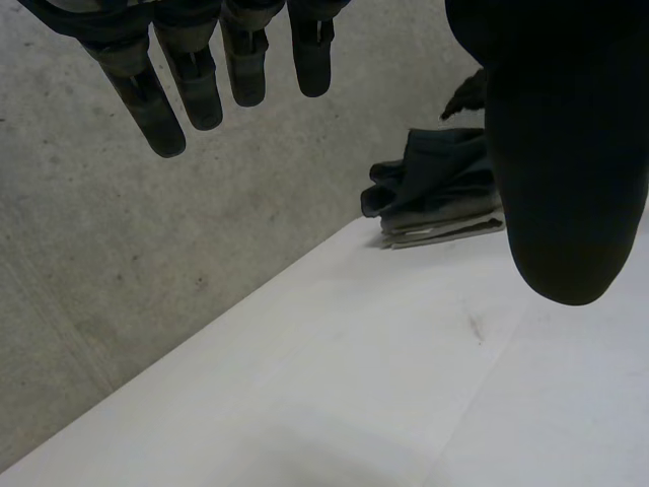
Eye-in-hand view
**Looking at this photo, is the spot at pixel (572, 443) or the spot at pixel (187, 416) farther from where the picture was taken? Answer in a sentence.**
The spot at pixel (187, 416) is further away.

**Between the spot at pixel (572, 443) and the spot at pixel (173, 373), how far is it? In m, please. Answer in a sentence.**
They're about 0.513m apart.

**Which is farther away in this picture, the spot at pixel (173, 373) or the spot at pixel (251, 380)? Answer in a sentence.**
The more distant is the spot at pixel (173, 373).

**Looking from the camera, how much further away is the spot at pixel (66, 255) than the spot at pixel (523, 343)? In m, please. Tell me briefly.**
Looks like 0.275m.

